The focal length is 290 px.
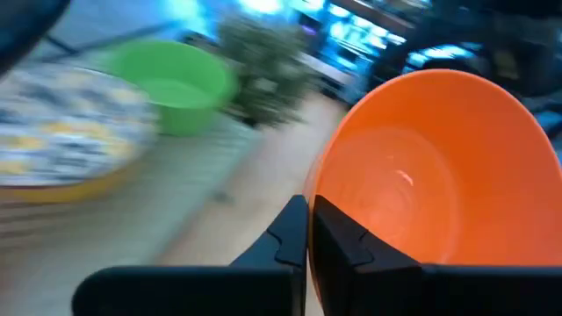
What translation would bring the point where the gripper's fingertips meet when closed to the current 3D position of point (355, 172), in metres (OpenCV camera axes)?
(0.026, -0.013, 0.032)

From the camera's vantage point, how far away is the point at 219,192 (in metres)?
0.42

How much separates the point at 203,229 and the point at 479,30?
376 millimetres

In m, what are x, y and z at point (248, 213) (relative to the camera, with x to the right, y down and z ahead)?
(-0.051, 0.077, 0.412)

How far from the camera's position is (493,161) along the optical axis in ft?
0.47

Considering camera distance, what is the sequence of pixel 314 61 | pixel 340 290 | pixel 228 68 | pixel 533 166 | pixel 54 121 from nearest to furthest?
pixel 340 290 → pixel 533 166 → pixel 54 121 → pixel 228 68 → pixel 314 61

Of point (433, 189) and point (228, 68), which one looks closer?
point (433, 189)

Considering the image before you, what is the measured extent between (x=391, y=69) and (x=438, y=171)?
0.53 m

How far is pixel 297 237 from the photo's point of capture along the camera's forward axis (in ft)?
0.23

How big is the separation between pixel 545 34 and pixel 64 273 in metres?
0.39

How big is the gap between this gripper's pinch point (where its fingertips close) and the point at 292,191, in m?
0.36

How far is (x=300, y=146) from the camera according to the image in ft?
1.84

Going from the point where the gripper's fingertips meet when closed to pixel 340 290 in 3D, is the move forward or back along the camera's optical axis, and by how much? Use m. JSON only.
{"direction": "back", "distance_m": 0.043}

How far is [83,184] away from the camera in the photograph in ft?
0.65

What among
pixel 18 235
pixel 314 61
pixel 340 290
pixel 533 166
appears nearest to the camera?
pixel 340 290

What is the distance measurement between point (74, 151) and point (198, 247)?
19.0 cm

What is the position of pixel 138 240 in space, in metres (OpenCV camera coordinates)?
(-0.103, 0.057, 0.201)

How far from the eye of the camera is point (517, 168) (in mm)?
139

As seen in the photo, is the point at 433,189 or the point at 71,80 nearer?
the point at 433,189

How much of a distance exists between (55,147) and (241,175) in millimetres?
270

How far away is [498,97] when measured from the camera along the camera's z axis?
12.8 centimetres

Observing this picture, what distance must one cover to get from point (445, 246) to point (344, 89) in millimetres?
665

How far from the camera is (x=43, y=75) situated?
21.4 centimetres

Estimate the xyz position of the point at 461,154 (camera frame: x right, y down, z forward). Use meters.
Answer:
(0.095, -0.004, 0.150)

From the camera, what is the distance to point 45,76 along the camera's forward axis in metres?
0.21

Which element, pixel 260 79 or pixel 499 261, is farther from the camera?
pixel 260 79

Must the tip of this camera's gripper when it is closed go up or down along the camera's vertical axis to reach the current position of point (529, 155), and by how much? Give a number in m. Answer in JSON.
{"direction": "up", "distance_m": 0.021}
